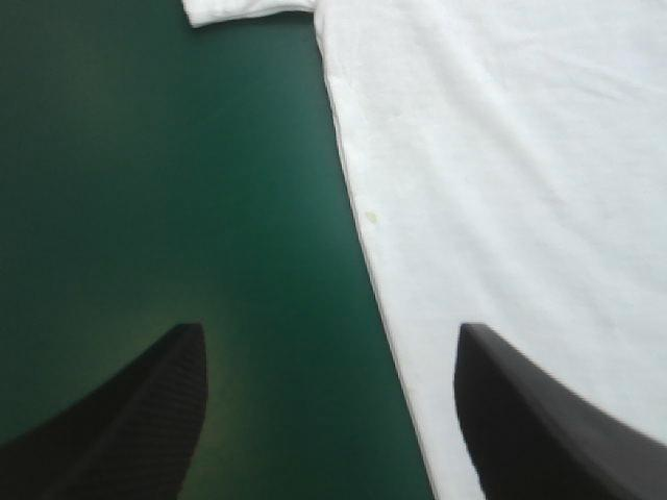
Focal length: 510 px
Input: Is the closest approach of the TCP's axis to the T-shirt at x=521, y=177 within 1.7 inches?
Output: Nope
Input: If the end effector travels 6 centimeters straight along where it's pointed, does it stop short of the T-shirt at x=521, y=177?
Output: Yep
